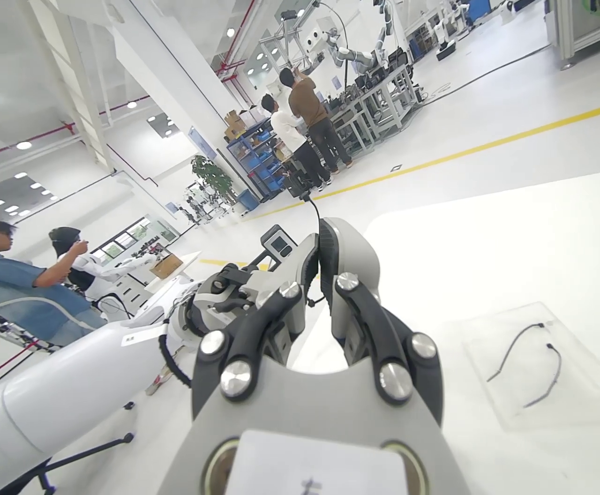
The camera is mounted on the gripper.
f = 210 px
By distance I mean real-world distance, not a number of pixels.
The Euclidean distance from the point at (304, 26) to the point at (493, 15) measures 13.8 feet.
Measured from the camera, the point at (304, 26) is 12.2 feet away.
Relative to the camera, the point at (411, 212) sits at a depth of 1.9 feet.
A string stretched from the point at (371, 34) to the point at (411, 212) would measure 16.7 feet.
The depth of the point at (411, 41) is 16.5 feet.
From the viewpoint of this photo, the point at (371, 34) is 13.1 feet away.
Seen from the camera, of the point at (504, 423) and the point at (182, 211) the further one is the point at (182, 211).
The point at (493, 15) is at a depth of 14.7 feet.
